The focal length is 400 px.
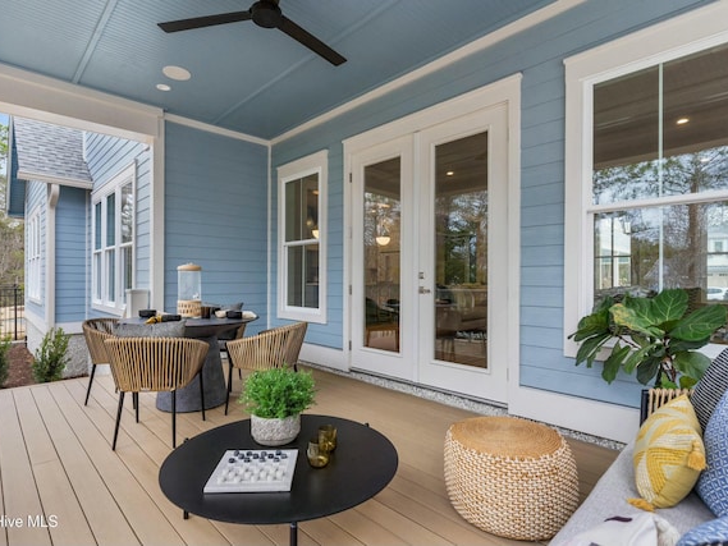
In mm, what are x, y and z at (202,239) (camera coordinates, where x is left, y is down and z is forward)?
(2073, -426, 5074)

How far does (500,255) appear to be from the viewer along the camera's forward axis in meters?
3.28

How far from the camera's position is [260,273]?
564 centimetres

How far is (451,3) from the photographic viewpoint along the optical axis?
292cm

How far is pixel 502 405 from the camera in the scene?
3.25 m

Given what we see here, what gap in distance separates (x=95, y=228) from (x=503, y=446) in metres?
7.58

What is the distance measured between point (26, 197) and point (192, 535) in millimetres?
11448

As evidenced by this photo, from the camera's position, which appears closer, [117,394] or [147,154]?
[117,394]

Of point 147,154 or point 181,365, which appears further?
point 147,154

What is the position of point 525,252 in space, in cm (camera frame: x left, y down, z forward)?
(-123, -16, 311)

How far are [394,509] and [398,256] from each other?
249cm

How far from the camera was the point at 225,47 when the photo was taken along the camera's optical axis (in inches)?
136

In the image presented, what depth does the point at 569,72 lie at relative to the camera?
2873 mm

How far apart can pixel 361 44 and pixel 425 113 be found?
0.84m

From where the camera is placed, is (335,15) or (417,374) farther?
(417,374)

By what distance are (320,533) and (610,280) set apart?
7.84 feet

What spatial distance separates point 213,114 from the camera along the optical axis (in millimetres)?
4827

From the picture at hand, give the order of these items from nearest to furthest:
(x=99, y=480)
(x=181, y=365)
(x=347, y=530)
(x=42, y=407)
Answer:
(x=347, y=530) < (x=99, y=480) < (x=181, y=365) < (x=42, y=407)

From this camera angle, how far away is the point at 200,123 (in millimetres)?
5031

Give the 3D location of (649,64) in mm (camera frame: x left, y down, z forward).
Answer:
(-1799, -1317, 2587)

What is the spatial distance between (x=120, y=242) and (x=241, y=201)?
191 cm

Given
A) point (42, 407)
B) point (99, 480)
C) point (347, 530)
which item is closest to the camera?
point (347, 530)

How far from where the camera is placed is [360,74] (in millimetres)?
3946
